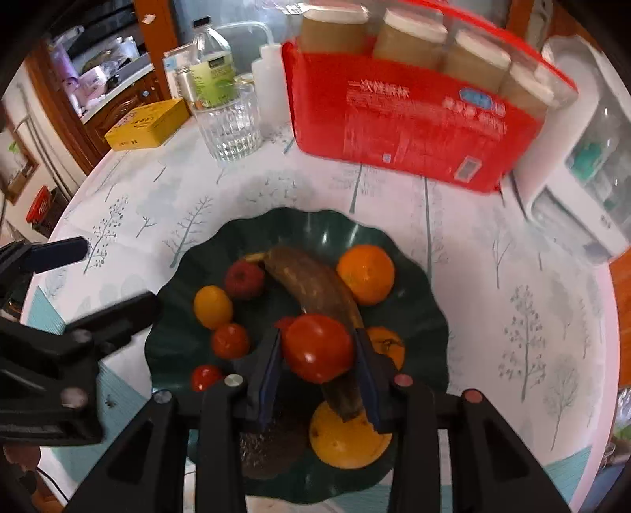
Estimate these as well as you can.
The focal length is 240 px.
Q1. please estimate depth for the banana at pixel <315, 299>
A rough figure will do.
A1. 0.15 m

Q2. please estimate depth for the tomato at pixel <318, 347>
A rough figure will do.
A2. 0.10 m

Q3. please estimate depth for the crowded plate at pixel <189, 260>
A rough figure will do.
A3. 0.19 m

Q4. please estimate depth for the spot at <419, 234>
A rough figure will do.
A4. 0.23 m

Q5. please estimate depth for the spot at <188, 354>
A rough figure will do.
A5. 0.17 m

